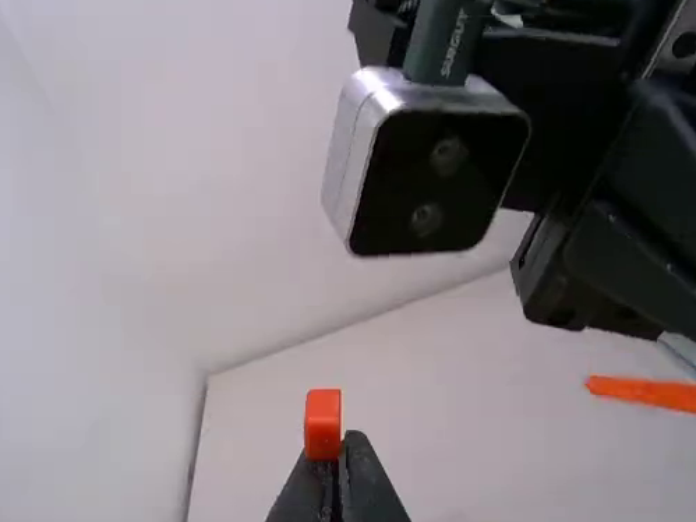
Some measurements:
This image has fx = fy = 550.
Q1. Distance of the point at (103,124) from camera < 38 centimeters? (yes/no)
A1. No.

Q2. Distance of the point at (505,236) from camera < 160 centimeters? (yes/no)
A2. Yes.

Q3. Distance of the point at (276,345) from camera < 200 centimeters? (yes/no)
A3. Yes.

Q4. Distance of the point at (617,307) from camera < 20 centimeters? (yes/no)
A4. Yes.

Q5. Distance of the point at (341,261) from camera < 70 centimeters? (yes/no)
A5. No.

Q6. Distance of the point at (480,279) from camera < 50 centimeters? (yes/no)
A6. No.

